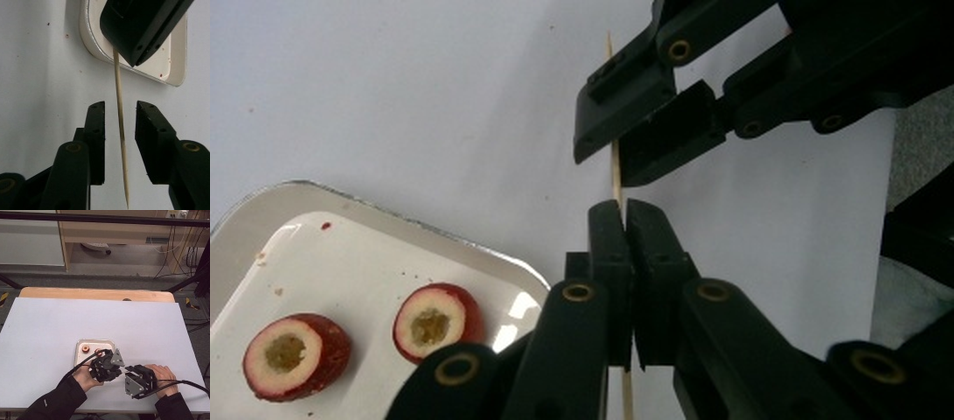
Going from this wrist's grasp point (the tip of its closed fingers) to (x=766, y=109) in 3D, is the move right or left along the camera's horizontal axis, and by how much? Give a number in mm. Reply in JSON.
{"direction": "right", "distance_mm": 43}

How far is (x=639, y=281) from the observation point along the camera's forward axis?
7.8cm

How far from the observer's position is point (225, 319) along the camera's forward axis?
157 mm

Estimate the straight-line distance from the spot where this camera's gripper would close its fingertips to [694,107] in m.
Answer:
0.048

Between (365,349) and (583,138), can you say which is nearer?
(583,138)

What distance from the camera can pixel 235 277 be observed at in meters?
0.160

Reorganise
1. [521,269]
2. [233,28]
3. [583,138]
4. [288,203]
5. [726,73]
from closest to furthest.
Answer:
[583,138], [521,269], [288,203], [726,73], [233,28]

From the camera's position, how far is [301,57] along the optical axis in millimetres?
205

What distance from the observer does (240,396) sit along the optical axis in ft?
0.484

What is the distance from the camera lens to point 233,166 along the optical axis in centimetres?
18.4

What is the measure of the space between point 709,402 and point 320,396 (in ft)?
0.508

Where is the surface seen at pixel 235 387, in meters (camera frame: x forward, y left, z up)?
(0.149, 0.136, -0.070)

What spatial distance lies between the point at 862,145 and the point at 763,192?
53mm

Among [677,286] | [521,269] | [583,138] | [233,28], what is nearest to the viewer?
[677,286]

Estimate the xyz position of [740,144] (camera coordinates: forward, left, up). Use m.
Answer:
(0.177, -0.074, 0.031)

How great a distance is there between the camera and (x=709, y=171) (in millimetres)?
173

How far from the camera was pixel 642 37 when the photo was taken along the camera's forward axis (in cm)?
10.6

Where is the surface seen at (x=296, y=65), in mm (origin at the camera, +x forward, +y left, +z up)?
(203, 154, 78)

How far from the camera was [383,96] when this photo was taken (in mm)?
195

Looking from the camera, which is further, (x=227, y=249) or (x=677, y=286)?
(x=227, y=249)

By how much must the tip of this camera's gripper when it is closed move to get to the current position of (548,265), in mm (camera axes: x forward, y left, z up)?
(49, 24, -16)

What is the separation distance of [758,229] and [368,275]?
168 millimetres

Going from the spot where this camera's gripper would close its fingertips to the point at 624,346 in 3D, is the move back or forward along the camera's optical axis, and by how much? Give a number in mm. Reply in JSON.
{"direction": "back", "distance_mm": 39}

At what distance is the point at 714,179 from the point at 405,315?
0.138m

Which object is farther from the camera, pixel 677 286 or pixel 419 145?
pixel 419 145

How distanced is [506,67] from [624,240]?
0.150 m

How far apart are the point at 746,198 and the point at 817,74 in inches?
3.08
